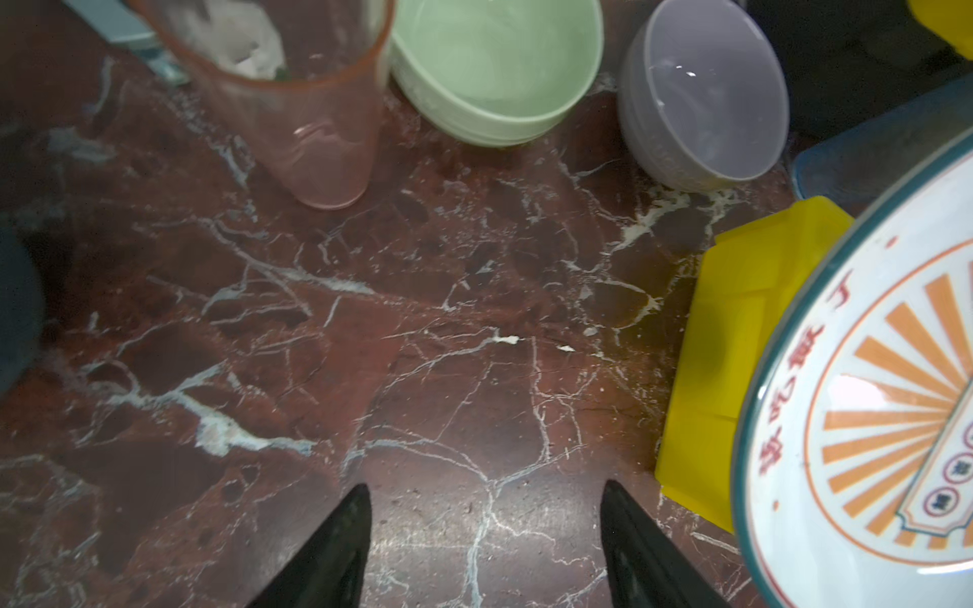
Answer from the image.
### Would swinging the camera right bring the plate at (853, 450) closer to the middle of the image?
yes

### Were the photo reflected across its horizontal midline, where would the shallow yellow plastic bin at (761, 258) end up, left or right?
right

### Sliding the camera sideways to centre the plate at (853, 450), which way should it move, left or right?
right

